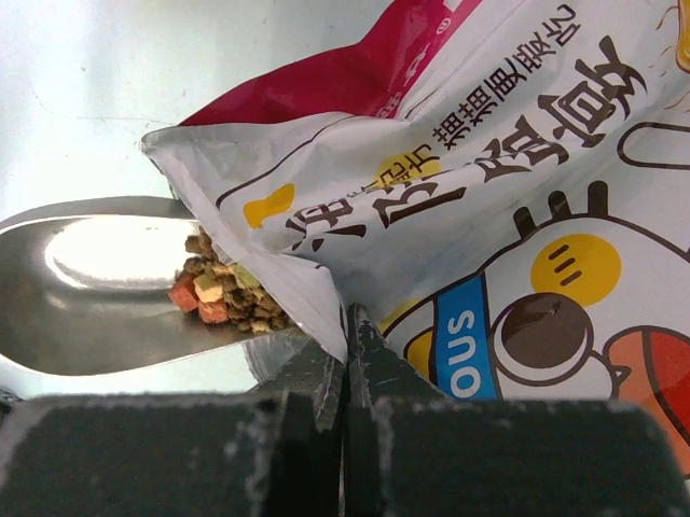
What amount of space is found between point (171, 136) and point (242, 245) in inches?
2.24

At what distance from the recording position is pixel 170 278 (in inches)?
7.85

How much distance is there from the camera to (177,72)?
0.36 meters

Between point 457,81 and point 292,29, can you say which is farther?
point 292,29

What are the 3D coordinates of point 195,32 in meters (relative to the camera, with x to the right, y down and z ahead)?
(-0.111, -0.168, 0.345)

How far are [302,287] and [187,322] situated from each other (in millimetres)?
88

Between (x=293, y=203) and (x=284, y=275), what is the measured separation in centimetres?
5.0

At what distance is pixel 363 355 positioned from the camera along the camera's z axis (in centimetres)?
9.8

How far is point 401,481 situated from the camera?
3.2cm

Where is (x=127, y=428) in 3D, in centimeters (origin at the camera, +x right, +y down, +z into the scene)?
(-1.6, 1.2, 3.3)

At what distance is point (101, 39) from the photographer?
14.89 inches

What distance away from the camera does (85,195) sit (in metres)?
0.41

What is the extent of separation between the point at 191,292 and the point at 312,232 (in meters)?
0.06

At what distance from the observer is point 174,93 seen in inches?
14.22

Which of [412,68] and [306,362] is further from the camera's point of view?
[412,68]

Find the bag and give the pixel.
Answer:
(557, 215)

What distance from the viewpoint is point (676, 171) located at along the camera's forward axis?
20.1 centimetres
